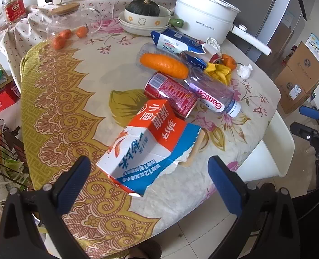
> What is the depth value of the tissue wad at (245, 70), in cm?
33.6 cm
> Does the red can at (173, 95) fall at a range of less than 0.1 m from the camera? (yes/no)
No
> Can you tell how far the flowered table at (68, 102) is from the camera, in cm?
21.6 cm
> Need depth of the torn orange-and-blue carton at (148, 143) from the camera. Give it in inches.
6.8 in
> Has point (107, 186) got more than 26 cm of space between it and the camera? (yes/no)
No
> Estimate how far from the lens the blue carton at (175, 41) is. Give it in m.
0.233 m
